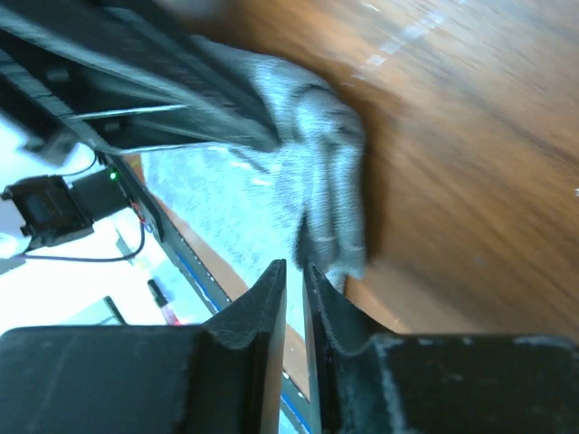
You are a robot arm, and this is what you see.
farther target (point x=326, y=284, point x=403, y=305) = point x=403, y=305
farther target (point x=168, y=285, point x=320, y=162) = point x=168, y=285
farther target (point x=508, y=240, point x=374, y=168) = point x=374, y=168
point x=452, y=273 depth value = 12.2 centimetres
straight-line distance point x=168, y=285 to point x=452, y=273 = 68.3 centimetres
